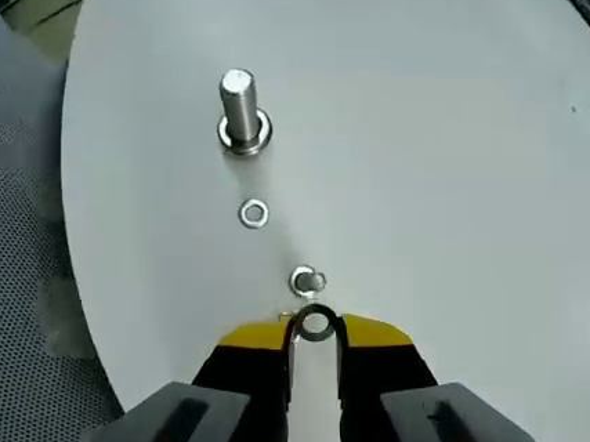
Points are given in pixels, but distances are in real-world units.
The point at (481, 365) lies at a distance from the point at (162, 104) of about 34.3cm.
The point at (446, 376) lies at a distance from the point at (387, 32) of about 32.8cm.
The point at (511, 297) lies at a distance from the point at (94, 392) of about 35.3cm.
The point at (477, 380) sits 18.2cm from the camera.
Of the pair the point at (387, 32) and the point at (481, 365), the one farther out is the point at (387, 32).
